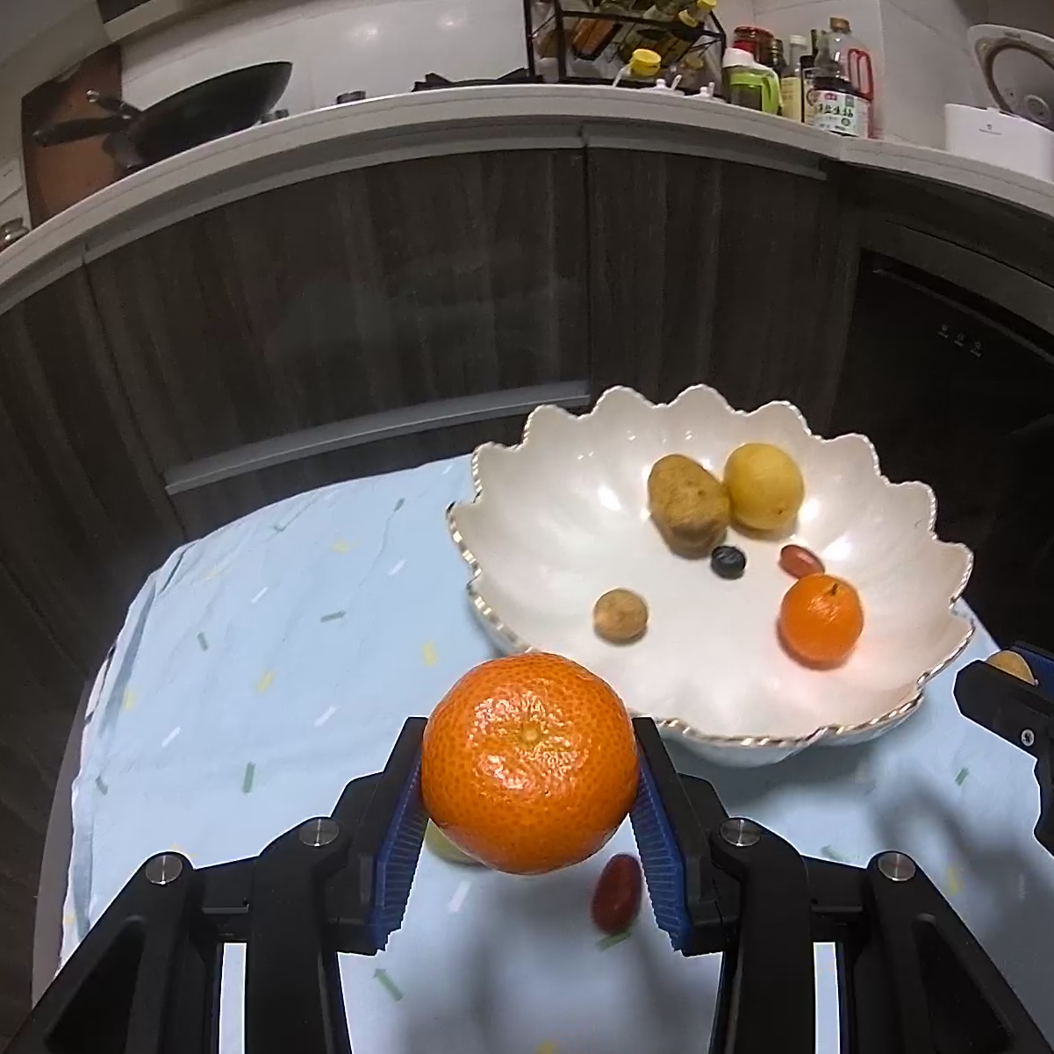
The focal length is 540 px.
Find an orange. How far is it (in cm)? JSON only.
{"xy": [527, 748], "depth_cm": 9.0}
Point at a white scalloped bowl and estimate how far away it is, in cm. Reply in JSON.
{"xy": [556, 526], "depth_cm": 33.1}
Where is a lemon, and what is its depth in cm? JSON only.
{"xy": [765, 490], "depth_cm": 30.3}
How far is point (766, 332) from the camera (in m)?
0.650
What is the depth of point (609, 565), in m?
0.322
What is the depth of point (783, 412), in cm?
33.6
